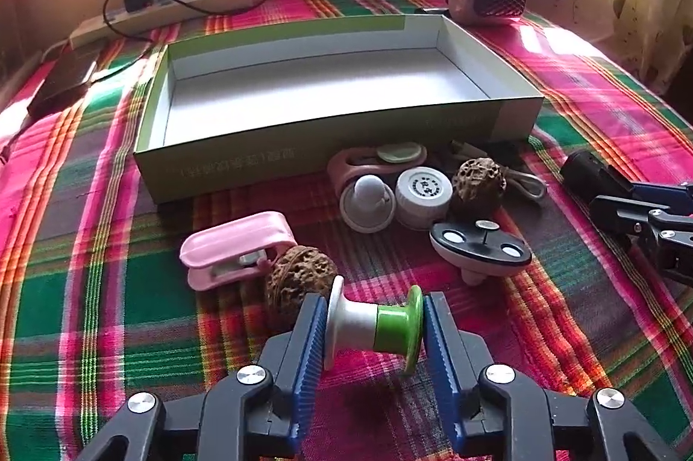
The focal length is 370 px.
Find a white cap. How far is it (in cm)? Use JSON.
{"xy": [425, 192], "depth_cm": 17.1}
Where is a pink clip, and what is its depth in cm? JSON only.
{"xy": [240, 250], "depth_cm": 13.7}
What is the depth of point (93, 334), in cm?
12.4
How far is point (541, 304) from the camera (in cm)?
15.3
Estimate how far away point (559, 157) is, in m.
0.230
